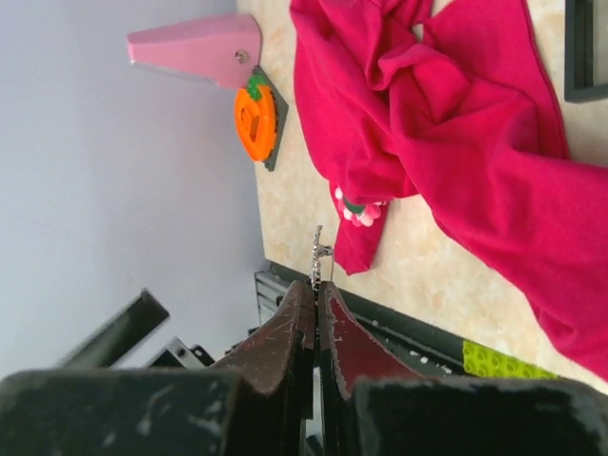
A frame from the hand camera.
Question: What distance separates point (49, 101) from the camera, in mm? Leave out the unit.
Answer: 692

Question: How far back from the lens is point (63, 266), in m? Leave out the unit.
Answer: 0.720

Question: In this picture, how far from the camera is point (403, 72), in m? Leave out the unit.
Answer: 0.339

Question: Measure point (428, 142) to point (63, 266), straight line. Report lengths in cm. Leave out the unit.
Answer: 66.1

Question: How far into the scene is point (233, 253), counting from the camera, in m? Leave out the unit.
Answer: 0.857

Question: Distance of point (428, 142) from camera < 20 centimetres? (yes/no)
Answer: no

